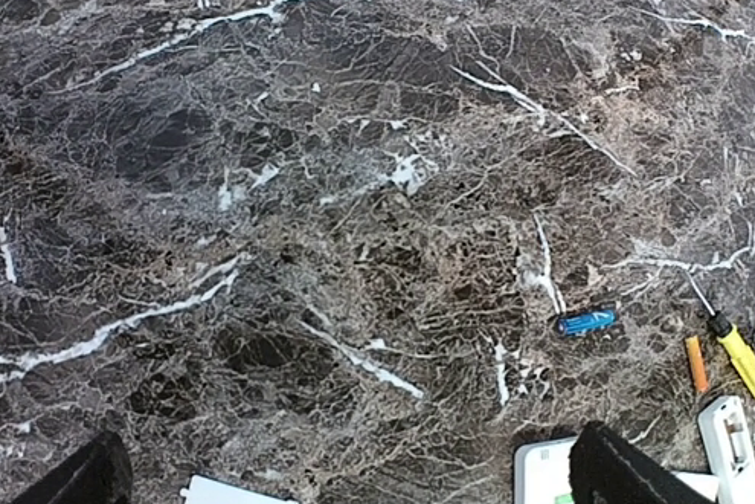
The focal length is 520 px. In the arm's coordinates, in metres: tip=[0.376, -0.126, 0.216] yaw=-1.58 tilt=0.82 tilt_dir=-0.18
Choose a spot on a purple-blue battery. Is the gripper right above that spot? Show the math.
Purple-blue battery: at (603, 318)
Going straight down, the gripper lands at: (289, 414)
Offset right in the picture ~ 0.206 m
Offset up in the picture ~ 0.048 m
Picture right, in the arm's axes = (cos(yaw), sin(yaw)) = (cos(-1.58), sin(-1.58)) = (-0.009, -1.000)
Picture up, in the arm's axes = (-sin(yaw), cos(yaw)) = (1.000, -0.009)
Move = offset right * picture right + offset up * picture up = 0.206 * (-0.009, -1.000) + 0.048 * (1.000, -0.009) = (0.046, -0.206) m
Target = tip + move = (0.376, -0.126) + (0.046, -0.206) = (0.422, -0.332) m
Distance to move = sqrt(0.046**2 + (-0.206)**2) = 0.211 m
Lined up (within 0.02 m)? 0.211 >= 0.02, so no
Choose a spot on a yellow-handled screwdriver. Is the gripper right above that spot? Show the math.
Yellow-handled screwdriver: at (742, 353)
Going straight down, the gripper lands at: (289, 414)
Offset right in the picture ~ 0.348 m
Offset up in the picture ~ 0.006 m
Picture right, in the arm's axes = (cos(yaw), sin(yaw)) = (cos(-1.58), sin(-1.58)) = (-0.009, -1.000)
Picture up, in the arm's axes = (-sin(yaw), cos(yaw)) = (1.000, -0.009)
Move = offset right * picture right + offset up * picture up = 0.348 * (-0.009, -1.000) + 0.006 * (1.000, -0.009) = (0.003, -0.348) m
Target = tip + move = (0.376, -0.126) + (0.003, -0.348) = (0.379, -0.474) m
Distance to move = sqrt(0.003**2 + (-0.348)**2) = 0.348 m
Lined up (within 0.02 m)? 0.348 >= 0.02, so no
